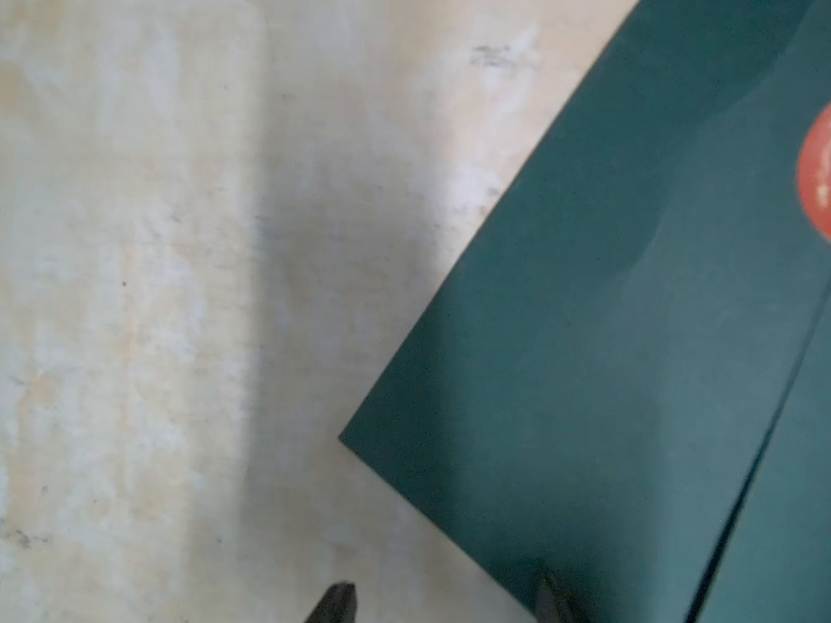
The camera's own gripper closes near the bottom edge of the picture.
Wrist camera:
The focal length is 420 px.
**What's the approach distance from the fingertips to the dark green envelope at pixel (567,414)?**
Estimated 19 millimetres.

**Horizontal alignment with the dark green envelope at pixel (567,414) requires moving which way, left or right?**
Right, that's it.

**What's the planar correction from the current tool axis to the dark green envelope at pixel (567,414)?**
Shift 30 millimetres to the right and 37 millimetres up.

